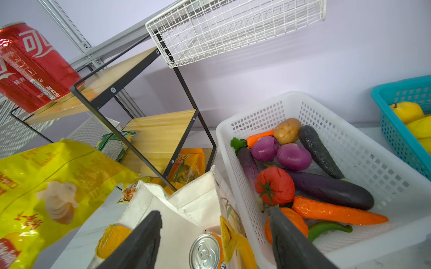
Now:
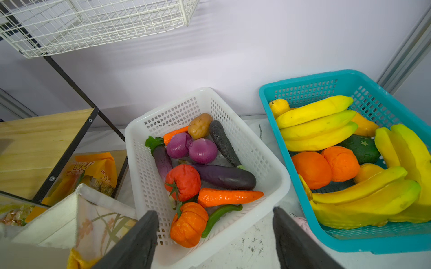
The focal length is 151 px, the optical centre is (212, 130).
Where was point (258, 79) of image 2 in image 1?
[367, 80]
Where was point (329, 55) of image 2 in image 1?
out of view
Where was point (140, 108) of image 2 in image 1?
[223, 112]
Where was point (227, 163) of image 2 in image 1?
[325, 174]
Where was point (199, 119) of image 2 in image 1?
[288, 123]
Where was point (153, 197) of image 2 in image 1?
[246, 194]
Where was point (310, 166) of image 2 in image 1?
out of view
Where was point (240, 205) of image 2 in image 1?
[349, 226]
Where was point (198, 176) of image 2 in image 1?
[292, 182]
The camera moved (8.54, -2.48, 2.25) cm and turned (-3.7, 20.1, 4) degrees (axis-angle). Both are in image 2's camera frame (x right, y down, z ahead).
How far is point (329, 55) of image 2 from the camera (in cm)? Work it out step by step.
Same point in image 1: out of view, so can't triangulate
Estimated depth: about 37.2 cm
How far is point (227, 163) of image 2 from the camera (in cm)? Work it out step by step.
Same point in image 1: (325, 174)
Lens distortion: small
Corrected for the turn = (325, 174) rotated by (3.7, -20.1, -4) degrees = (258, 152)
Parallax in x = 258 - 227 = 31 px
Pixels from centre = 258 - 212 = 46 px
Depth = (focal length * move right - pixels from centre * move ahead) / parallax = (151 * 8.54 - 46 * 2.25) / 31 = (1289.54 - 103.5) / 31 = 1186.04 / 31 = 38.3 cm
